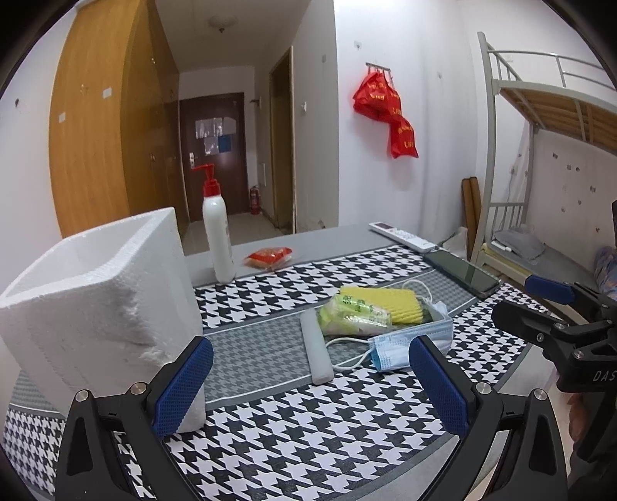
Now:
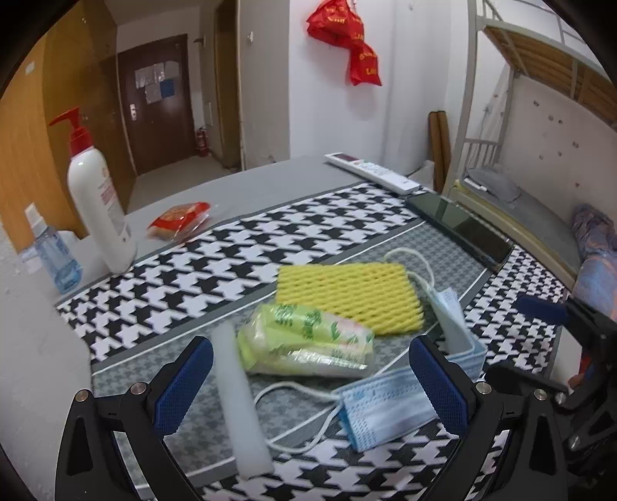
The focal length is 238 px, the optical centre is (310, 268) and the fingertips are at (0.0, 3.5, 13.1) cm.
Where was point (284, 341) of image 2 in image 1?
[346, 310]
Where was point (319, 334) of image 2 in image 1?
[363, 310]
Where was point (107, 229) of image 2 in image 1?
[226, 251]
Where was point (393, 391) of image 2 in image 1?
[401, 340]
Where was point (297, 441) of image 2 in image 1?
[347, 365]
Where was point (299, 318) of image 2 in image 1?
[353, 302]
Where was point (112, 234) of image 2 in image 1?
[227, 256]
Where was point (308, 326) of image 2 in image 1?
[358, 305]
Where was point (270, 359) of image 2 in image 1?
[338, 319]
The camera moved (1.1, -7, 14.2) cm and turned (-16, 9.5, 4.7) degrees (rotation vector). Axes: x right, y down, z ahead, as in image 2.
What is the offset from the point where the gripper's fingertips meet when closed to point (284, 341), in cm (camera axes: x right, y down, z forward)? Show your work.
In image 1: (346, 310)
Lens distortion: small
Corrected for the turn = (346, 310) rotated by (16, -9.5, -4.7) degrees = (306, 241)
Parallax in y = 241 - 341 = -100 px
Pixels from centre = 241 - 268 = -27 px
Depth = (focal length * move down - pixels from centre * move ahead) / parallax = (238 * (-7) - (-27) * 14.2) / (-100) = (-1666 - (-383.4)) / (-100) = -1282.6 / (-100) = 12.8 cm
Right of the camera ≈ -1.5 cm
Down from the camera ≈ 4.1 cm
Offset = (right, down, depth) - fingertips = (-1.5, 4.1, 12.8) - (0.0, 3.5, 13.1) = (-1.5, 0.6, -0.3) cm
Between the fingers? yes
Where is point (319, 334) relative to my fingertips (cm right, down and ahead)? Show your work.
In image 1: (363, 310)
Lens distortion: small
Corrected for the turn = (363, 310) rotated by (16, -9.5, -4.7) degrees = (323, 240)
Parallax in y = 240 - 334 = -94 px
Pixels from centre = 240 - 268 = -28 px
Depth = (focal length * move down - pixels from centre * move ahead) / parallax = (238 * (-7) - (-28) * 14.2) / (-94) = (-1666 - (-397.6)) / (-94) = -1268.4 / (-94) = 13.5 cm
Right of the camera ≈ 0.5 cm
Down from the camera ≈ 3.9 cm
Offset = (right, down, depth) - fingertips = (0.5, 3.9, 13.5) - (0.0, 3.5, 13.1) = (0.5, 0.4, 0.4) cm
Between the fingers? yes
